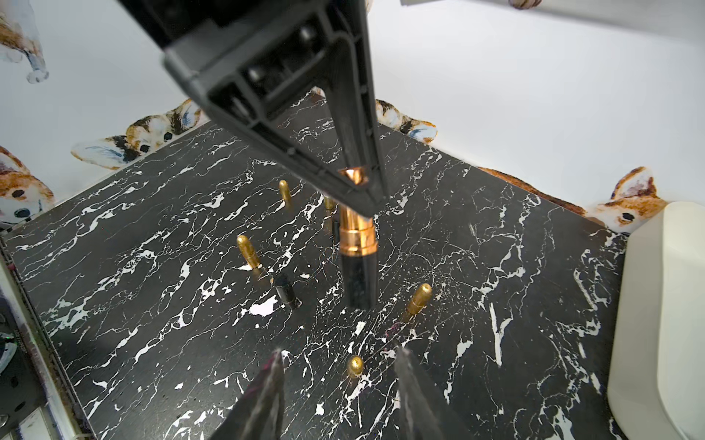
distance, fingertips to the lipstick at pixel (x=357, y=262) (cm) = 4
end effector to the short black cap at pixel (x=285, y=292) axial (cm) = 18
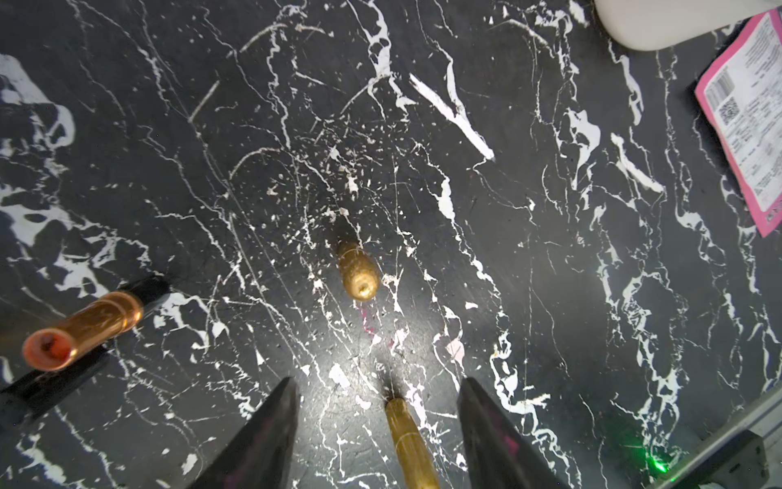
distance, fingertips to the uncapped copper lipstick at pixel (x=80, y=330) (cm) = 13
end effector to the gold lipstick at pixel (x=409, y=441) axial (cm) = 4
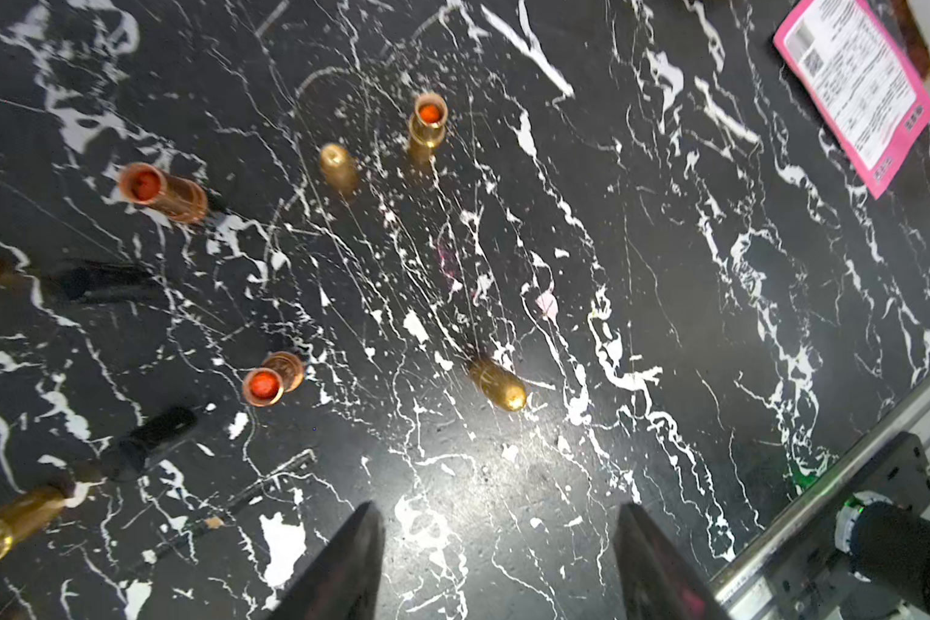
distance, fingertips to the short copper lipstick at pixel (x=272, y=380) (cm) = 14
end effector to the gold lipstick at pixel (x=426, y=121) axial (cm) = 16
